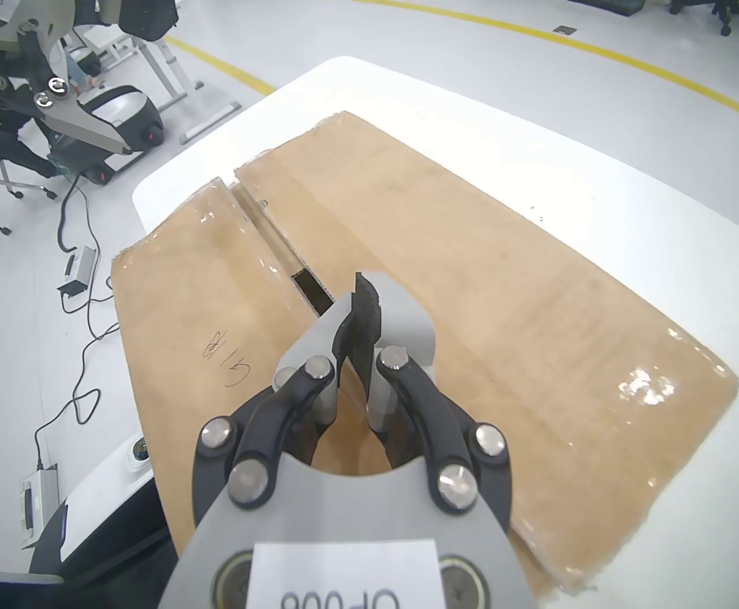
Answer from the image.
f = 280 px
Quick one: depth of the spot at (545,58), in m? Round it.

Approx. 1.45 m.

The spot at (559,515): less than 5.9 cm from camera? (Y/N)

N.

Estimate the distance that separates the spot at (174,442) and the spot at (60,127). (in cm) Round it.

Approx. 20 cm.

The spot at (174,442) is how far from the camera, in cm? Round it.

Approx. 14 cm.

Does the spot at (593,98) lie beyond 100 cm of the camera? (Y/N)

Y.

